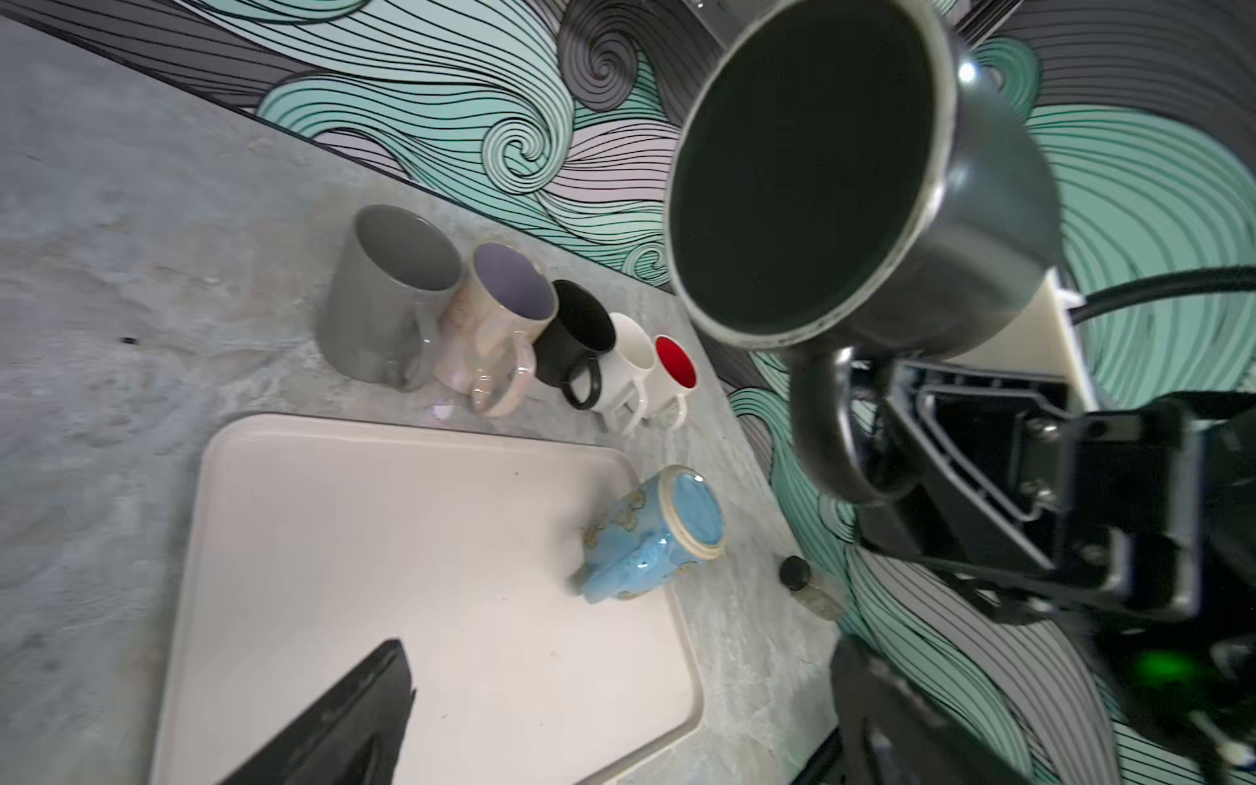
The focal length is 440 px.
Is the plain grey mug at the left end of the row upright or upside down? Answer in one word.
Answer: Upright
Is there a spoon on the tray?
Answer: No, there isn't.
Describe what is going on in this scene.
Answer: A mottled grey surface holds a pale tray with a blue mug on it, and a row of differently coloured mugs stands behind the tray. A large dark silver mug and black robotic hardware fill the right side of the view. The backdrop has a swirling pattern in teal, grey and pale pink.
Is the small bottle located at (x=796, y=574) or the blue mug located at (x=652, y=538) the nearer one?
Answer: The blue mug
